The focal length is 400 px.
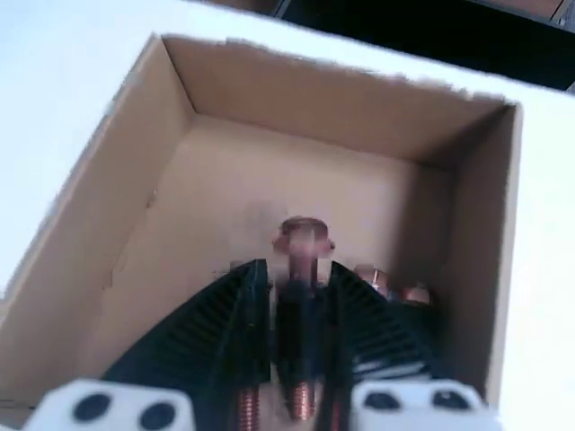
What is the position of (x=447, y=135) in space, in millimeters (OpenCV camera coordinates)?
(67, -36, 179)

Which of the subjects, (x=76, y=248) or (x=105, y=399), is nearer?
(x=105, y=399)

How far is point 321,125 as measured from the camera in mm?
197

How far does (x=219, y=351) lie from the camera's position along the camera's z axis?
0.297ft

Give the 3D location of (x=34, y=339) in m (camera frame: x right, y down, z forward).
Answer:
(-0.092, 0.044, 0.143)

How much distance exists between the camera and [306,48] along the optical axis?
237mm

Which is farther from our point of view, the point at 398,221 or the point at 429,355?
the point at 398,221

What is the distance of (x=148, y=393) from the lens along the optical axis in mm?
75

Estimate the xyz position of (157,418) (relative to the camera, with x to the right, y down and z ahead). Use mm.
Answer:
(-24, 36, 72)

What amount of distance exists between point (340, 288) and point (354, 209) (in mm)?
79

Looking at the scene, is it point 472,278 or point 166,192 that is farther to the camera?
point 166,192

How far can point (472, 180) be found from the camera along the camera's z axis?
0.170m

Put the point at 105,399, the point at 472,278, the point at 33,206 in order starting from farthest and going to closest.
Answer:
1. the point at 33,206
2. the point at 472,278
3. the point at 105,399

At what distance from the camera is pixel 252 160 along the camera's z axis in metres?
0.203

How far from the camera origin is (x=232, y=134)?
211 millimetres

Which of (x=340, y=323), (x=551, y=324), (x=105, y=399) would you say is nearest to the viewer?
(x=105, y=399)

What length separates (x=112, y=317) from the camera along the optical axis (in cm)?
17.3

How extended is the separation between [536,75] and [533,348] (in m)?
0.776

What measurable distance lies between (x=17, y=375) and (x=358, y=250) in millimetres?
136

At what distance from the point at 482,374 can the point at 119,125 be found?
6.10 inches

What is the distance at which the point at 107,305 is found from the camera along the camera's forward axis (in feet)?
0.573

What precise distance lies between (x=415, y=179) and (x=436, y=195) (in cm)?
1.2

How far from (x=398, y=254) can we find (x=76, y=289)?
0.134 meters
